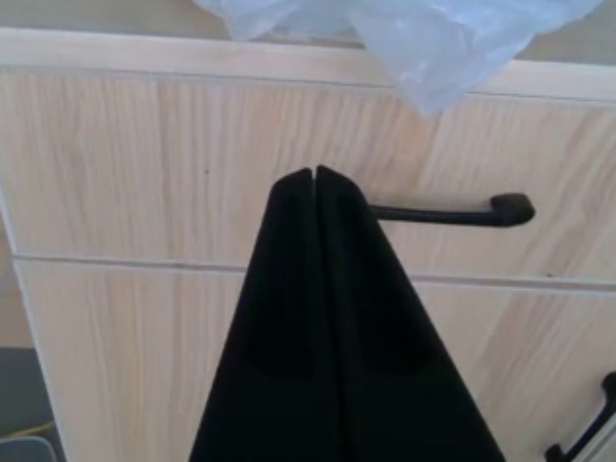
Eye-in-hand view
Input: which one is more distant the spot at (581, 205) or the spot at (564, 10)
Output: The spot at (581, 205)
Input: What distance is the drawers at (229, 162) from the camera at?
Output: 12.2 inches
Input: Does the spot at (28, 423) lie farther from the camera than the spot at (135, 225)? (yes/no)
Output: Yes
Input: Give me the depth of the spot at (505, 180).
Output: 12.9 inches
Input: What's the depth of the spot at (470, 250) in this frame?
Output: 14.3 inches
